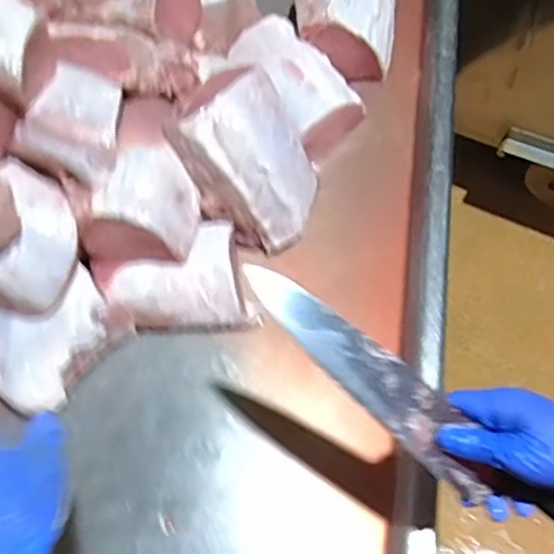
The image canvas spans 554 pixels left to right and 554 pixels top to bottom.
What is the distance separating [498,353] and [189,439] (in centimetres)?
110.8

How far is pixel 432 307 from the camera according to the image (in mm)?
683

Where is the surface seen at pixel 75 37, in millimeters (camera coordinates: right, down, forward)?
(-201, -241, 741)

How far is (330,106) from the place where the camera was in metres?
0.799

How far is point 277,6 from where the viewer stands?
0.986 m

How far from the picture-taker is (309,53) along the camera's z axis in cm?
83.4

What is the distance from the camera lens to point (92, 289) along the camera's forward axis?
69.8 centimetres

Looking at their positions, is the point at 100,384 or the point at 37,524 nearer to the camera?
the point at 37,524

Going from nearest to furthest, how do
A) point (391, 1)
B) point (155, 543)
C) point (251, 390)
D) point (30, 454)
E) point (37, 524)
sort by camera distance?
point (37, 524) → point (30, 454) → point (155, 543) → point (251, 390) → point (391, 1)

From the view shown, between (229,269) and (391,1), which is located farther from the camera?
(391,1)

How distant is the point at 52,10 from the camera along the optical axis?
824 mm

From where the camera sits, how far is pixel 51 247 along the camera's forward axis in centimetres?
67.0

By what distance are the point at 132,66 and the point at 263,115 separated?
139 millimetres

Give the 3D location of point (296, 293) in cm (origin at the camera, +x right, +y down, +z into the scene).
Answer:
(1.6, 1.4, 48.6)

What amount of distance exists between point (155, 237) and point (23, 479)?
326 millimetres

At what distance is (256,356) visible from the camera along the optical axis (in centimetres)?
70.6

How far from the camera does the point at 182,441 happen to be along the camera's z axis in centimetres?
67.2

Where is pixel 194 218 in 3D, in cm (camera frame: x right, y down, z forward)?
(-8.2, -5.8, 72.0)

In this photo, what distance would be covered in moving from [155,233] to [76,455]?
0.235 m

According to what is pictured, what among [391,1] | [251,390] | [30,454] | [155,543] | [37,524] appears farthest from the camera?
[391,1]

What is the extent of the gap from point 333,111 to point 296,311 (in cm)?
37.8

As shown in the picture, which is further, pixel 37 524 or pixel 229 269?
pixel 229 269

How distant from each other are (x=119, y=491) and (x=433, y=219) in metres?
0.432
